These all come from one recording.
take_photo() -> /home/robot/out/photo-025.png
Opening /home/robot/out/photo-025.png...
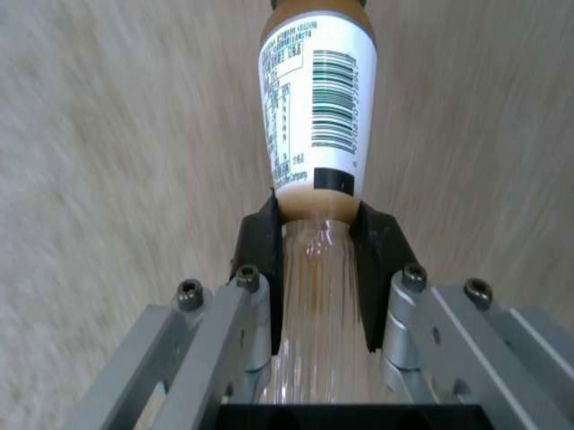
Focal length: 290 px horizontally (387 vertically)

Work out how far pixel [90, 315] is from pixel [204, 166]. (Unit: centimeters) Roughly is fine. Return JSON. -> {"value_cm": 12}
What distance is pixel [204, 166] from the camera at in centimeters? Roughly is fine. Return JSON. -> {"value_cm": 23}
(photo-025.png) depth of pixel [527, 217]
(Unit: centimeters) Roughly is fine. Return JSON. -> {"value_cm": 20}
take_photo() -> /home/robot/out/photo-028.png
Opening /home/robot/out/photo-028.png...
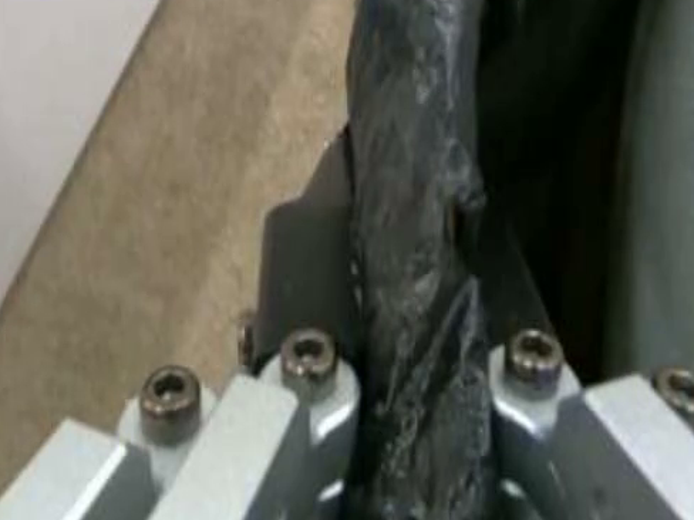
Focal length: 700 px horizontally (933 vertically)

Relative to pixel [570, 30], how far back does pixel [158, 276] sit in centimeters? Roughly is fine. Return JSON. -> {"value_cm": 40}
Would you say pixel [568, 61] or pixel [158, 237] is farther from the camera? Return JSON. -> {"value": "pixel [158, 237]"}
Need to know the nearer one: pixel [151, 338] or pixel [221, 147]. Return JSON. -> {"value": "pixel [151, 338]"}
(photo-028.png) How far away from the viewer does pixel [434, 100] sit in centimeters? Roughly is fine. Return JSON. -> {"value_cm": 10}
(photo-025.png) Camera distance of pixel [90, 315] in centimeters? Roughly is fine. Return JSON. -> {"value_cm": 22}
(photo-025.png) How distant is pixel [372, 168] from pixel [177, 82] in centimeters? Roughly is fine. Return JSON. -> {"value_cm": 17}
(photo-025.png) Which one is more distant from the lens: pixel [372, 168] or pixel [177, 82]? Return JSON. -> {"value": "pixel [177, 82]"}
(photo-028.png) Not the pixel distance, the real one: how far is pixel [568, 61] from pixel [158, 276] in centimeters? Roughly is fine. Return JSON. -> {"value_cm": 45}
